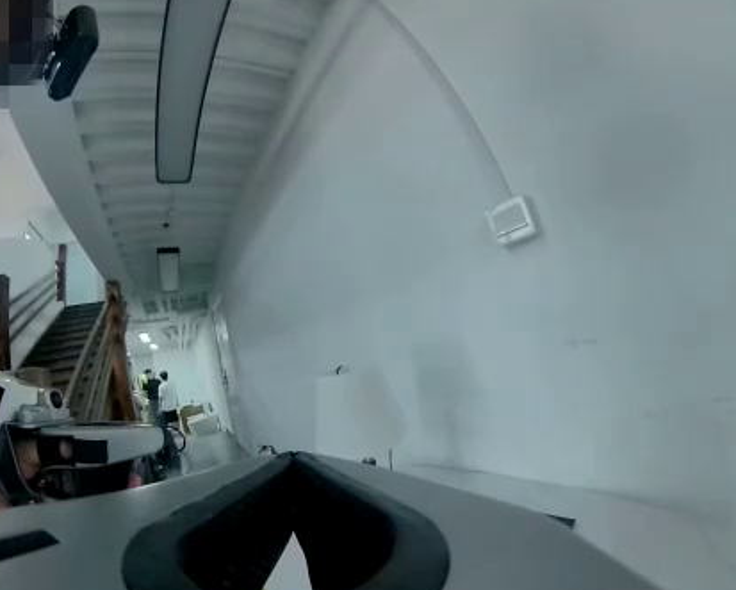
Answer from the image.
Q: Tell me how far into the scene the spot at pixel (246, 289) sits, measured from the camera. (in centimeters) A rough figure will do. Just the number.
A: 208
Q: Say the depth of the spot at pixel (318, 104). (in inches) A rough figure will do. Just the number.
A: 42
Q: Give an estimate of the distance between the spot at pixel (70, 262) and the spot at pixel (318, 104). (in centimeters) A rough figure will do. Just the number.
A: 532
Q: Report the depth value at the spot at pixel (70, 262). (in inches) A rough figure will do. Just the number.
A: 116
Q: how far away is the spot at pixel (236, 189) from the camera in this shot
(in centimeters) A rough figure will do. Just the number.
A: 198
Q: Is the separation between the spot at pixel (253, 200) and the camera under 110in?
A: Yep.
